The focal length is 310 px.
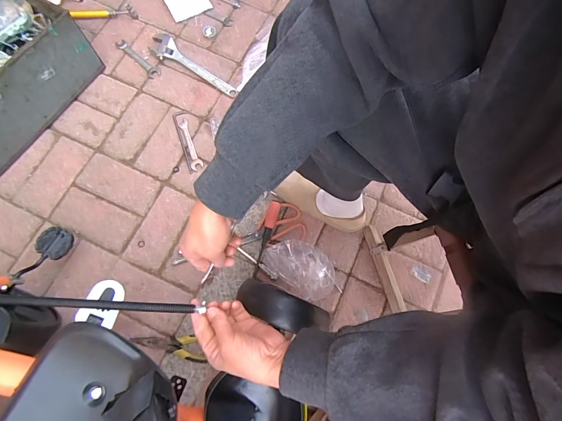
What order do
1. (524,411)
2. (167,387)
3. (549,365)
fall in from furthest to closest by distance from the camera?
(167,387) > (524,411) > (549,365)

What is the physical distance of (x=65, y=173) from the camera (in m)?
0.746

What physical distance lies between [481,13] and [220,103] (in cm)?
70.8

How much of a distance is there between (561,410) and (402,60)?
0.884 feet

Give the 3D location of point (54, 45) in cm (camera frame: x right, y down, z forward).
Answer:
(-49.0, -35.6, 67.7)

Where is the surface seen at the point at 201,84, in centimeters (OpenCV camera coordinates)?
(-21.2, -33.9, 84.0)

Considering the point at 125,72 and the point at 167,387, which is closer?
the point at 167,387

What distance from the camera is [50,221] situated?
71.5 cm

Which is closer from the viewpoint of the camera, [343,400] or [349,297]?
[343,400]

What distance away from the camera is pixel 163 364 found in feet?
2.149

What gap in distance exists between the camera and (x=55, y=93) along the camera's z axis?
0.735 metres

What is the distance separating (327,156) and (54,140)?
70.4 centimetres

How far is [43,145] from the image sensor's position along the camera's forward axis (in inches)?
29.76

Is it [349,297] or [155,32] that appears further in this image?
[155,32]

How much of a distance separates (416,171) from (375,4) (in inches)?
8.80

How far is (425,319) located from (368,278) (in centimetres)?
42.1

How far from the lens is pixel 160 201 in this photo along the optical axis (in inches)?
29.49

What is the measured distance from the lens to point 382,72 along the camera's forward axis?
0.285m

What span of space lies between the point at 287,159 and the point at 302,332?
0.662ft

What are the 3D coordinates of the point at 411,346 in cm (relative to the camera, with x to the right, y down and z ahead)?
(12.5, 13.0, 29.9)

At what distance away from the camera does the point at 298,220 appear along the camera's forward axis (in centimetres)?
74.7

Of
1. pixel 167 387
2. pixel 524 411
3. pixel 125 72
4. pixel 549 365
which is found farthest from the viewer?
pixel 125 72

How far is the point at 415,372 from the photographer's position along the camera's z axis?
281 millimetres
